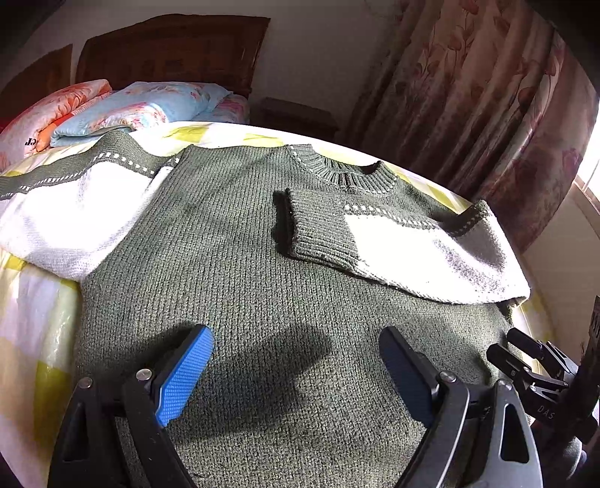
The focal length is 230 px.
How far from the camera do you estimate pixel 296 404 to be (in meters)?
0.101

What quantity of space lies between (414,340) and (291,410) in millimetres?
99

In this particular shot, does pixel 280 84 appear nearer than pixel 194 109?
No

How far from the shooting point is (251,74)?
112.9 centimetres

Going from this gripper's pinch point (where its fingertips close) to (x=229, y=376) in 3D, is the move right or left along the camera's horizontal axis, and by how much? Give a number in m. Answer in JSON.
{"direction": "left", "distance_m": 0.033}

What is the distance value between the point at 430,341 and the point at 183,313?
0.555 feet

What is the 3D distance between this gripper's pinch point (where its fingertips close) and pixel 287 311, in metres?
0.008

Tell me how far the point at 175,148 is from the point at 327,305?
0.817 feet

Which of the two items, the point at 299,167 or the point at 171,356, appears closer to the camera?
the point at 171,356

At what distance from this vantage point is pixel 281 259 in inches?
6.21

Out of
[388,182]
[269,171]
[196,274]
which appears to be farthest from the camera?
[388,182]

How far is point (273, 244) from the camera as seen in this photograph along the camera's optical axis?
0.164m

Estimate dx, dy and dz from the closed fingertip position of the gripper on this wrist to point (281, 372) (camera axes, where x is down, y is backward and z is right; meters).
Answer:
(0.023, 0.019, -0.007)

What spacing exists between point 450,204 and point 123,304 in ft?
1.623

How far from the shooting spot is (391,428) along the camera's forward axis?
9.9 centimetres

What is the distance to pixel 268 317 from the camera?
0.129 meters

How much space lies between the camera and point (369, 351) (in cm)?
13.1

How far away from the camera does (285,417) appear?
0.095 meters

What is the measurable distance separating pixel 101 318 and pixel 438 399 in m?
0.166

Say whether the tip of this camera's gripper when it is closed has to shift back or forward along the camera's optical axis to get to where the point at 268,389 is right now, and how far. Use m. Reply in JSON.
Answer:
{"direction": "back", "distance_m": 0.027}

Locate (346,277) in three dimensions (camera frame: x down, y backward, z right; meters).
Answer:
(0.012, -0.164, 0.037)

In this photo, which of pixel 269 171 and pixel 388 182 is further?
pixel 388 182

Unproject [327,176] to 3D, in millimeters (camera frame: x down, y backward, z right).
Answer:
(-95, -244, 36)

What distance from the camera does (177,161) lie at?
0.645 feet

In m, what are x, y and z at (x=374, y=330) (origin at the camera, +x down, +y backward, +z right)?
(0.045, -0.142, 0.052)

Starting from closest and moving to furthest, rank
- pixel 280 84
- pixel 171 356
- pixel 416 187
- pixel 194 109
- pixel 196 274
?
pixel 171 356 → pixel 196 274 → pixel 416 187 → pixel 194 109 → pixel 280 84

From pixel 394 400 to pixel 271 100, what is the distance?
171.4 cm
